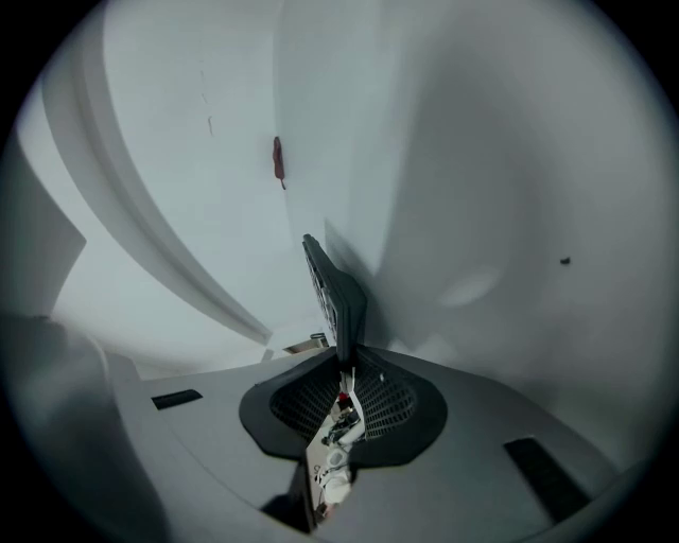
* **distance camera to pixel column 299, row 274:** 119.3 centimeters.
* **distance camera to pixel column 232, row 284:** 92.6 centimeters.
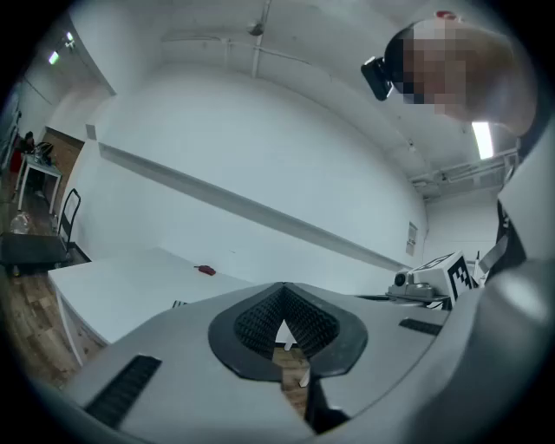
* **distance camera to pixel column 328, row 115:** 110.1 centimeters.
* **distance camera to pixel column 243, row 274:** 107.0 centimeters.
